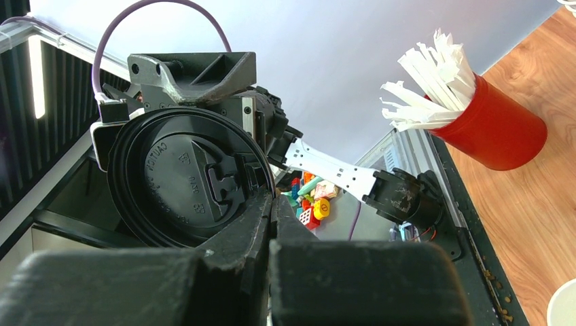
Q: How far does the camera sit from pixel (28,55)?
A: About 249.3 centimeters
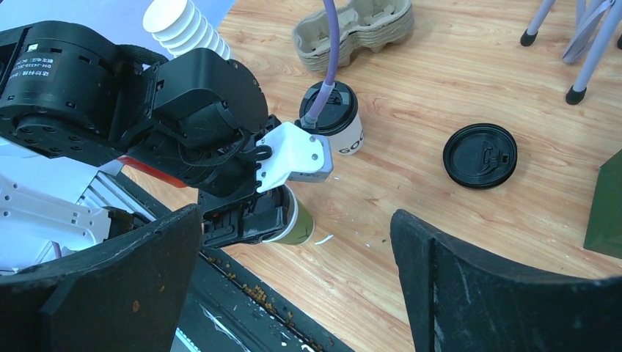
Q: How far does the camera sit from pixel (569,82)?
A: About 45.5 centimeters
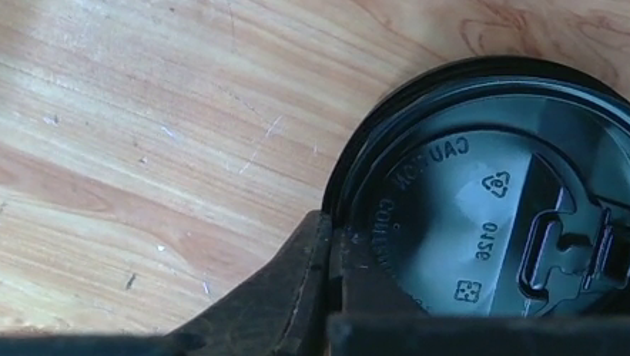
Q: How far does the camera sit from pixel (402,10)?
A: About 15.5 centimeters
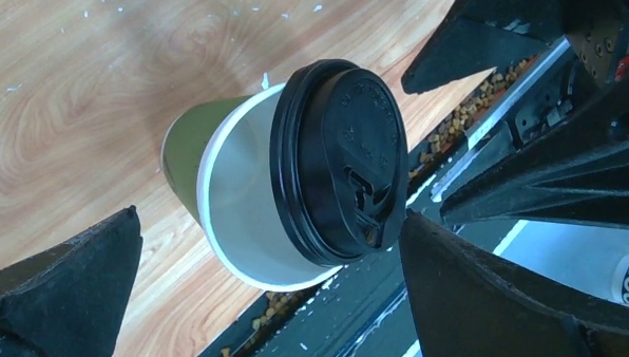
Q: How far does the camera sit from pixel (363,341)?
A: About 38.1 centimeters
